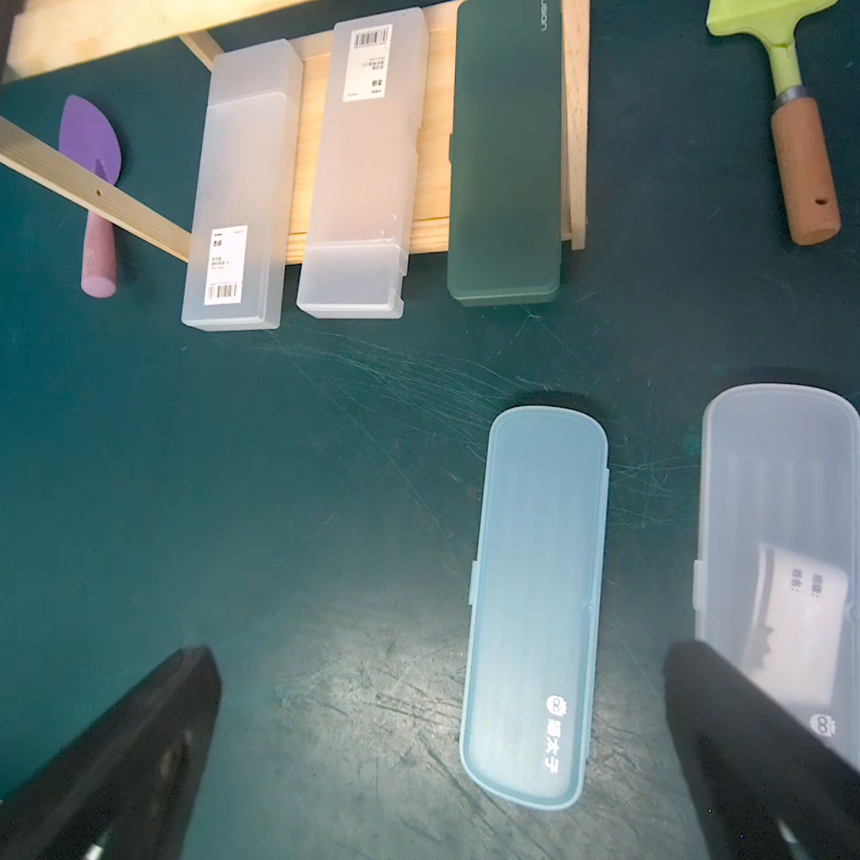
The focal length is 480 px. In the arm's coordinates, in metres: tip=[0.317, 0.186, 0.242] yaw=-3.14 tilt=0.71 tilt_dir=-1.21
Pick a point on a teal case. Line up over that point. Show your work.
Teal case: at (536, 603)
Spot straight below the gripper: (531, 567)
Offset right in the image ≈ 0.002 m
Offset up in the image ≈ -0.020 m
Image right, in the arm's axes = (cos(yaw), sin(yaw)) = (cos(-3.14), sin(-3.14)) = (-1.000, -0.002)
Image up, in the arm's axes = (-sin(yaw), cos(yaw)) = (0.002, -1.000)
Move = offset right · image right + offset up · image up = 0.002 · (-1.000, -0.002) + (-0.020) · (0.002, -1.000) = (-0.002, 0.020) m
Target = tip + move = (0.317, 0.186) + (-0.002, 0.020) = (0.315, 0.206) m
Distance to move = √((-0.002)² + 0.020²) = 0.02010 m
Lined up before moving (within 0.02 m)? 0.02010 ≥ 0.02, so no
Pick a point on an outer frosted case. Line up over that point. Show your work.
Outer frosted case: at (238, 200)
Spot straight below the gripper: (531, 567)
Offset right in the image ≈ -0.207 m
Offset up in the image ≈ 0.242 m
Image right, in the arm's axes = (cos(yaw), sin(yaw)) = (cos(-3.14), sin(-3.14)) = (-1.000, -0.002)
Image up, in the arm's axes = (-sin(yaw), cos(yaw)) = (0.002, -1.000)
Move = offset right · image right + offset up · image up = -0.207 · (-1.000, -0.002) + 0.242 · (0.002, -1.000) = (0.207, -0.242) m
Target = tip + move = (0.317, 0.186) + (0.207, -0.242) = (0.524, -0.056) m
Distance to move = √(0.207² + (-0.242)²) = 0.318 m
Lined up before moving (within 0.02 m)? 0.318 ≥ 0.02, so no
